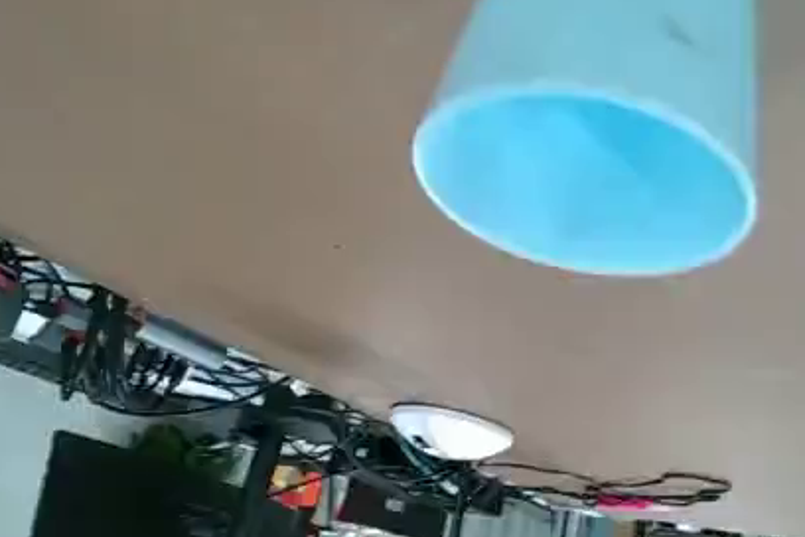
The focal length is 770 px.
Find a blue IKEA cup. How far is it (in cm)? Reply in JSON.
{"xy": [586, 133], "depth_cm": 19.8}
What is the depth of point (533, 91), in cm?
14.0
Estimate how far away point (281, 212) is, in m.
0.421
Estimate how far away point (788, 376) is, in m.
0.495
